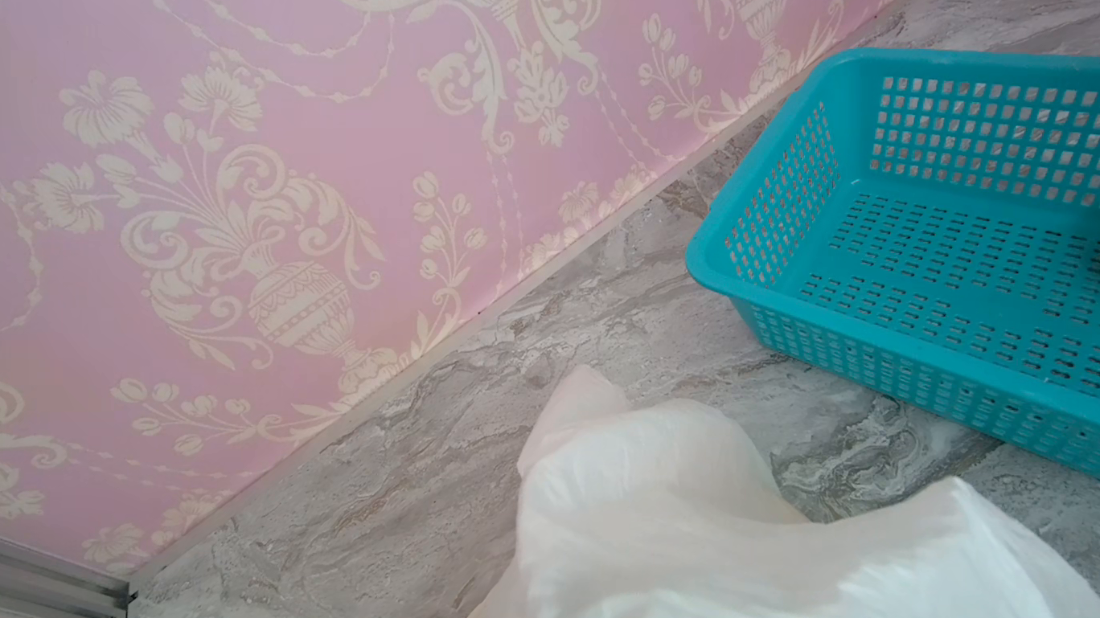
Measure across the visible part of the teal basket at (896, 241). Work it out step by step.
Physical size: about 27.4 cm
Opposite edges: (1016, 444), (1031, 56)
Size in pixels = sqrt((1031 - 1016)^2 + (444 - 56)^2) = 388 px
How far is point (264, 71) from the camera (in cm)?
39.4
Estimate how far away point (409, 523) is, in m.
0.457
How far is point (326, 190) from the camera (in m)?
0.458
